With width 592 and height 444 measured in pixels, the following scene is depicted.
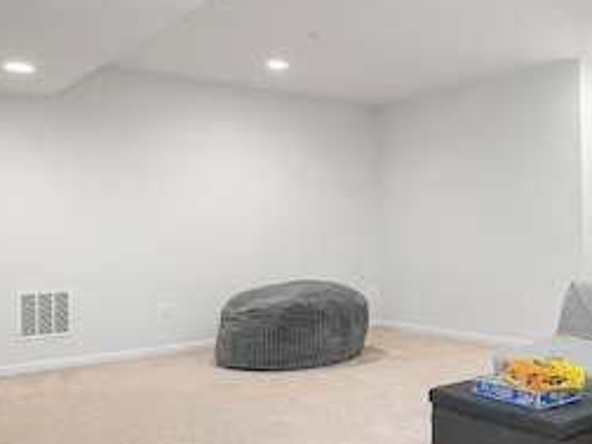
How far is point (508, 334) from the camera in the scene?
5.86m

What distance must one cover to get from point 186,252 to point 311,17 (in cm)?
285

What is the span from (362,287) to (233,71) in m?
2.69

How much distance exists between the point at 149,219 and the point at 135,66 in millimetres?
1324

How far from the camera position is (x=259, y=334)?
18.0ft

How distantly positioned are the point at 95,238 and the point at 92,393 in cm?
163

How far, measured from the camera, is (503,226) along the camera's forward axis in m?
5.91

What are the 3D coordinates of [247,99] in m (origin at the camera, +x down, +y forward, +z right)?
(-1.19, 6.91, -0.39)

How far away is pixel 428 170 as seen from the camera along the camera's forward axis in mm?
6825

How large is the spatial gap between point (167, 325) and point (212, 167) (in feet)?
4.94

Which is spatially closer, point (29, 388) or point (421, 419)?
point (421, 419)

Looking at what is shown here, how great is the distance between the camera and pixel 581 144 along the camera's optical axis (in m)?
5.16

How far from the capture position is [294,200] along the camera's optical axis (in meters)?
7.14

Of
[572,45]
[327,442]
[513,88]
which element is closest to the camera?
[327,442]

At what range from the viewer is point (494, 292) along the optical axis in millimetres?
5997

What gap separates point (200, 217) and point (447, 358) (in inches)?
106

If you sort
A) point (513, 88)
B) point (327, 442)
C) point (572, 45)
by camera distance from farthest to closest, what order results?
point (513, 88), point (572, 45), point (327, 442)

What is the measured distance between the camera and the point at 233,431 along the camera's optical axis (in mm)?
3897

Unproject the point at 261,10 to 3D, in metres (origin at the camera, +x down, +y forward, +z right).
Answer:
(-1.35, 4.51, -0.17)

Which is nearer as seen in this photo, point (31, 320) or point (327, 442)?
point (327, 442)

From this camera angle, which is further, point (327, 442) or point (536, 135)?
point (536, 135)

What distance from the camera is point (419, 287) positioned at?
695 cm

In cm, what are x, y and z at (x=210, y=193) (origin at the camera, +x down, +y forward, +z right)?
(-26, 676, -72)
